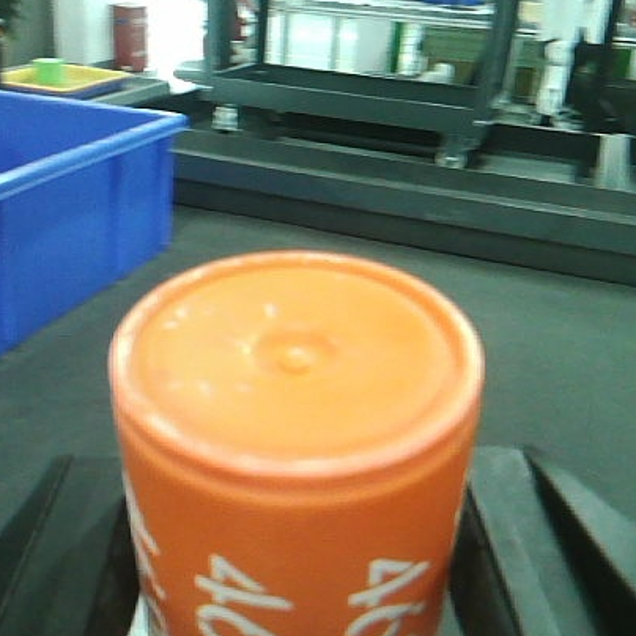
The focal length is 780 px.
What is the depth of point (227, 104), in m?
1.890
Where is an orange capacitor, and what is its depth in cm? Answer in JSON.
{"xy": [296, 388], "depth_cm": 9.2}
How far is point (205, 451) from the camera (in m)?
0.083
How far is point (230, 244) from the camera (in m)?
1.026
